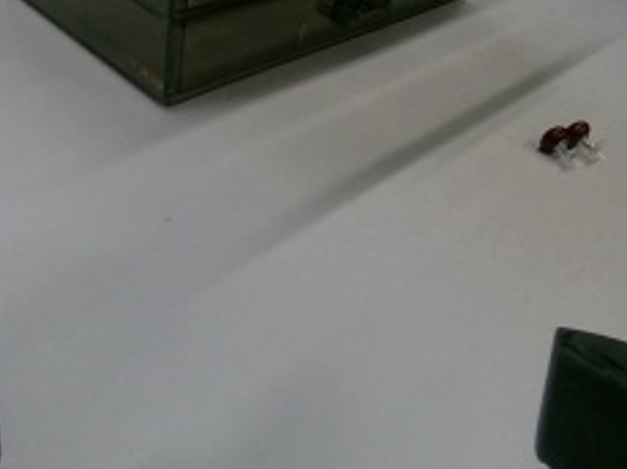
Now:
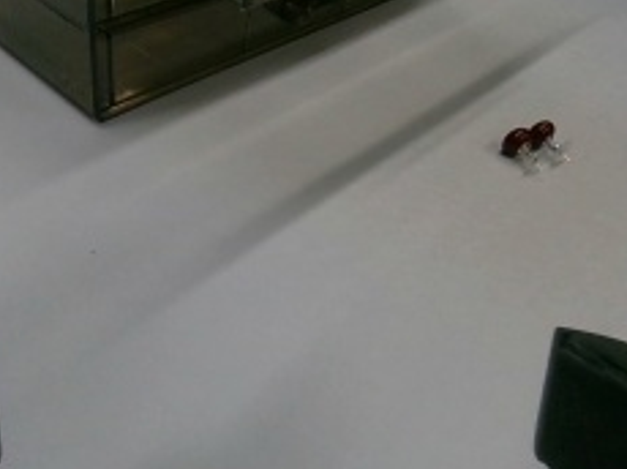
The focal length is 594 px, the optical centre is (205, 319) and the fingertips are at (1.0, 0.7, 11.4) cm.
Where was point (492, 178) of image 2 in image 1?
[529, 173]
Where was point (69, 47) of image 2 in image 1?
[145, 36]
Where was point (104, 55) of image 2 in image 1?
[178, 44]
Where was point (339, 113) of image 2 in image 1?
[387, 108]
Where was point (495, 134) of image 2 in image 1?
[534, 131]
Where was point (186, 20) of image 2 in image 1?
[253, 16]
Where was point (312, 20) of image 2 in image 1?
[361, 23]
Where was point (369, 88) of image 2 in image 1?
[414, 88]
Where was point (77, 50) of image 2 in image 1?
[153, 38]
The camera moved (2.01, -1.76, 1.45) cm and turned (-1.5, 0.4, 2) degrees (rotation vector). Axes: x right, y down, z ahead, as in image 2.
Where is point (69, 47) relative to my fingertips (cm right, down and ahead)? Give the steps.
Match in image 1: (145, 36)
Lens distortion: small
With the camera's turn undone = (145, 36) rotated by (1.5, -0.4, -2) degrees = (130, 19)
Shift in x = 130 - 69 = 61 px
Pixels from centre = 130 - 205 = -75 px
Depth = (focal length * move right - pixels from centre * move ahead) / shift = (594 * 2.01 - (-75) * 1.45) / 61 = (1193.94 - (-108.75)) / 61 = 1302.69 / 61 = 21.4 cm
Right of the camera = (x - centre x) * depth / focal length = (69 - 205) * 21.4 / 594 = -4.9 cm
Down from the camera = (y - centre y) * depth / focal length = (47 - 319) * 21.4 / 594 = -9.8 cm
From the fingertips = (right, down, depth) - fingertips = (-4.9, -9.8, 21.4) - (1.0, 0.7, 11.4) = (-5.9, -10.5, 10.0) cm
Between the fingers? no
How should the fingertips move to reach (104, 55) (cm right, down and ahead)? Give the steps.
Match in image 1: (178, 44)
Lens distortion: small
With the camera's turn undone = (178, 44) rotated by (1.5, -0.4, -2) degrees = (163, 26)
Shift in x = 163 - 104 = 59 px
Pixels from centre = 163 - 205 = -42 px
Depth = (focal length * move right - pixels from centre * move ahead) / shift = (594 * 2.01 - (-42) * 1.45) / 59 = (1193.94 - (-60.9)) / 59 = 1254.84 / 59 = 21.3 cm
Right of the camera = (x - centre x) * depth / focal length = (104 - 205) * 21.3 / 594 = -3.6 cm
Down from the camera = (y - centre y) * depth / focal length = (55 - 319) * 21.3 / 594 = -9.5 cm
From the fingertips = (right, down, depth) - fingertips = (-3.6, -9.5, 21.3) - (1.0, 0.7, 11.4) = (-4.6, -10.2, 9.9) cm
Between the fingers? no
